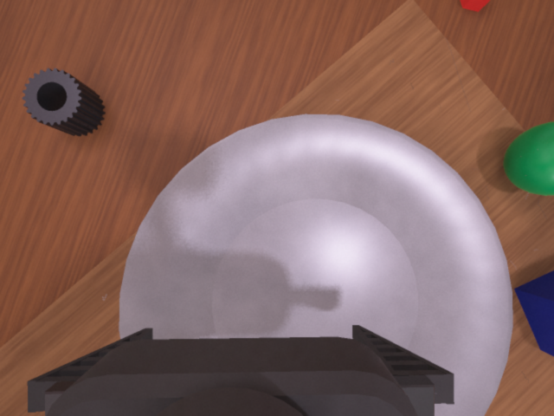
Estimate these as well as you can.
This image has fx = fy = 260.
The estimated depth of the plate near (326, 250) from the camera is 16.7 cm.
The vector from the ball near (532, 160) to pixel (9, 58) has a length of 31.8 cm.
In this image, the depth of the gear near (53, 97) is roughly 15.6 cm.
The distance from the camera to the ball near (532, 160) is 14.6 cm.
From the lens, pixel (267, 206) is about 16.5 cm away.
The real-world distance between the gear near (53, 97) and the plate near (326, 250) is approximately 18.7 cm.
